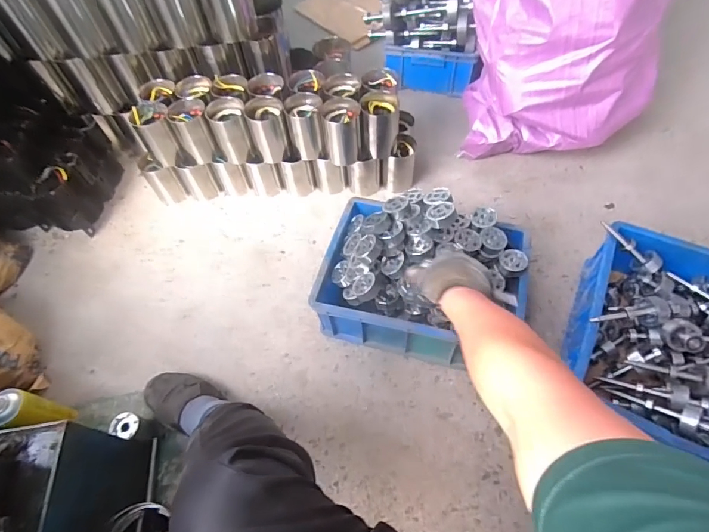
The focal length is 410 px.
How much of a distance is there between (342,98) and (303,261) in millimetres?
396

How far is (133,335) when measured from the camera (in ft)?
2.990

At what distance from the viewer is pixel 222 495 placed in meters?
0.323

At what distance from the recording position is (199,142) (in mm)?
989

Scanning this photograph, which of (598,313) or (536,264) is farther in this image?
(536,264)

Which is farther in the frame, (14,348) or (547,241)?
(547,241)

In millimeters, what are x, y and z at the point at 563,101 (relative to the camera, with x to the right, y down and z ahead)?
(489, -384, 961)

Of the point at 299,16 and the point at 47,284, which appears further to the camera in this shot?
the point at 299,16

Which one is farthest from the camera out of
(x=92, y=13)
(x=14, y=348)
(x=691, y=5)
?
(x=691, y=5)

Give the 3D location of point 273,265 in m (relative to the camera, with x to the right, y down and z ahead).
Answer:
(-0.200, -0.002, 1.005)

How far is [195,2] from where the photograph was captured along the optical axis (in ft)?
3.089

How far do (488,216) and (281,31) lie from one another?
2.402 feet

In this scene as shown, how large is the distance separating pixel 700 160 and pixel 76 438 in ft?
5.128

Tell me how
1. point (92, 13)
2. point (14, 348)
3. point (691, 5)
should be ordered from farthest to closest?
point (691, 5)
point (92, 13)
point (14, 348)

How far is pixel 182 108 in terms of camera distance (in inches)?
38.21

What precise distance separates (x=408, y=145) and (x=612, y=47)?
47.3cm

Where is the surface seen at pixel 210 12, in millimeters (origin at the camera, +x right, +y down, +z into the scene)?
(-342, -602, 959)

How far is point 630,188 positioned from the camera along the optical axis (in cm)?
109.4

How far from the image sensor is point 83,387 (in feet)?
2.806

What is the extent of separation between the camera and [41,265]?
3.387 ft

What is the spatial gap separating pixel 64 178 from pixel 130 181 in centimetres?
17.7

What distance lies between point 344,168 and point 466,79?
0.506 metres

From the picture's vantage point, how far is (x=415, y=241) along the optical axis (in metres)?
0.757
